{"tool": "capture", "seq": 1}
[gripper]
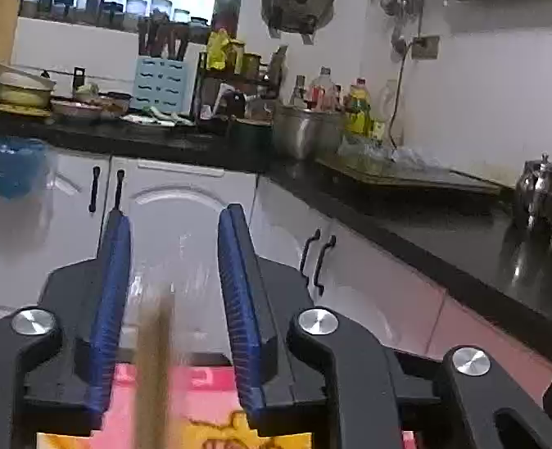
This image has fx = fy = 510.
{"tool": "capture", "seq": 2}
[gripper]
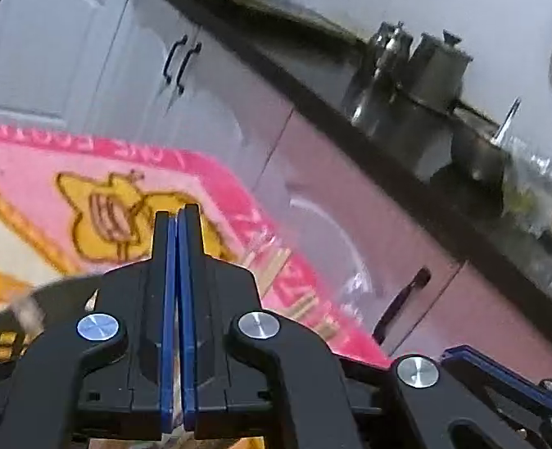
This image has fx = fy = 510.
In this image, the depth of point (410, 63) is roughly 1.1 m.
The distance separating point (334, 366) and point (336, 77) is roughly 0.9 m.
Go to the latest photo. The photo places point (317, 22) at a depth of 1.2 m.
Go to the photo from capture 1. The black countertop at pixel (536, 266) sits 0.7 m from the camera.
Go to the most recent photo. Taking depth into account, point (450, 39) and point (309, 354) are 1.2 m apart.
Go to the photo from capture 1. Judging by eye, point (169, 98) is 1.8 m from the camera.
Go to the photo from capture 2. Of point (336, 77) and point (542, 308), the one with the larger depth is point (336, 77).
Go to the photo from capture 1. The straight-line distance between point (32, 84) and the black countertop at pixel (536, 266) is 1.5 m.
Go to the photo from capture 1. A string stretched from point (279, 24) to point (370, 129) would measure 0.6 m.
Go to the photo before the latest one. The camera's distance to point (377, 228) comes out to 0.8 m.
